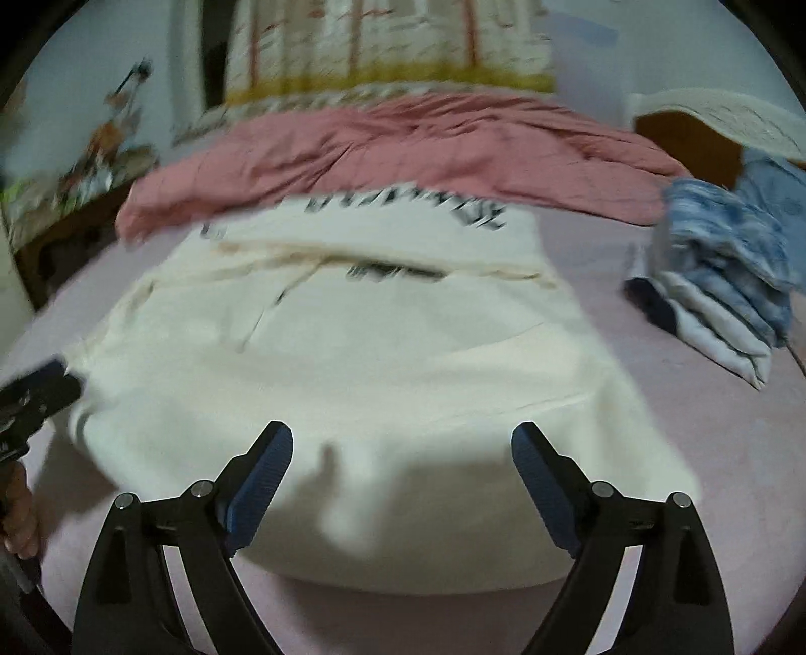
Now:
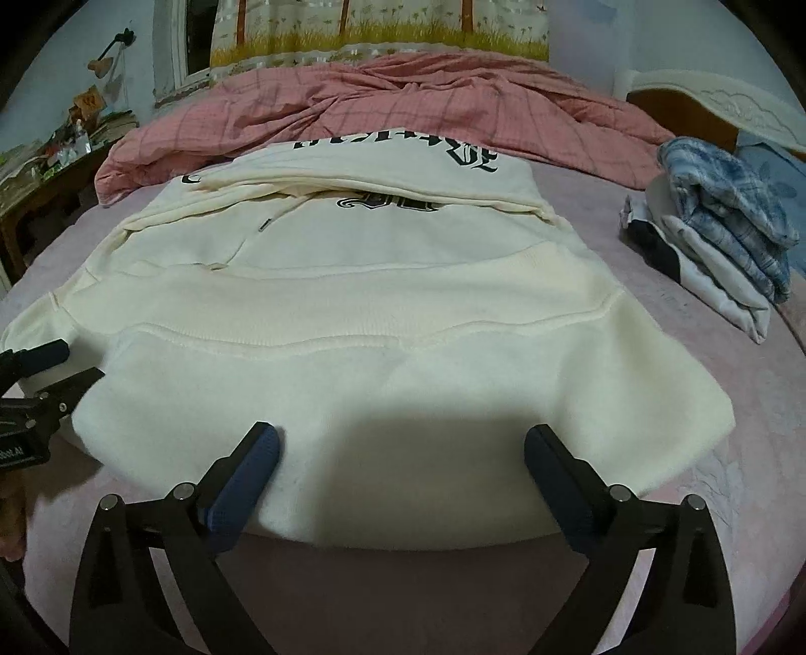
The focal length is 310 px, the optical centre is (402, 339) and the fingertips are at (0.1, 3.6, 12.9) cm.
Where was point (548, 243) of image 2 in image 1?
[543, 324]
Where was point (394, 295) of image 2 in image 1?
[392, 390]
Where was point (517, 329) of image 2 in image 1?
[504, 415]
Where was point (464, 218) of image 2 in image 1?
[467, 289]
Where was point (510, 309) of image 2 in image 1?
[500, 395]
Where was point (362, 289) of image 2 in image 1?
[364, 382]
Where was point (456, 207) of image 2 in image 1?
[460, 277]
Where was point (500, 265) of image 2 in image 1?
[495, 351]
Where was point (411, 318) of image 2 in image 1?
[408, 409]
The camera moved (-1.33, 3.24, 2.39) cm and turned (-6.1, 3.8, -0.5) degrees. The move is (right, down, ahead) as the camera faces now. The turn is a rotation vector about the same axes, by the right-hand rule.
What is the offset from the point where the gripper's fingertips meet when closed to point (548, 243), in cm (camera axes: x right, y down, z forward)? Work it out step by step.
Match in image 1: (543, 324)
Lens distortion: too large to triangulate
Estimated depth ~ 18.3 cm
Right of the camera ~ 9.7 cm
Down from the camera ~ -6.4 cm
Offset = (right, down, depth) - fingertips = (9.7, -6.4, 18.3) - (0.1, 3.6, 12.9) = (9.6, -10.0, 5.4) cm
If I closed now, would that point be between the fingertips? no
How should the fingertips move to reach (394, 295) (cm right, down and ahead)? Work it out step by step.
Match in image 1: (392, 390)
Lens distortion: small
Corrected for the turn = (392, 390) rotated by (6.1, -3.8, 0.5) degrees = (371, 357)
Parallax in y = 357 - 295 = 62 px
Pixels from centre = 357 - 339 = 18 px
Depth = (focal length * move down - pixels from centre * move ahead) / parallax = (310 * 3.24 - 18 * 2.39) / 62 = (1004.4 - 43.02) / 62 = 961.38 / 62 = 15.5 cm
Right of the camera = (x - centre x) * depth / focal length = (394 - 402) * 15.5 / 310 = -0.4 cm
Down from the camera = (y - centre y) * depth / focal length = (295 - 339) * 15.5 / 310 = -2.2 cm
Offset = (right, down, depth) - fingertips = (-0.4, -2.2, 15.5) - (0.1, 3.6, 12.9) = (-0.5, -5.8, 2.6) cm
If I closed now, would that point be between the fingertips? no
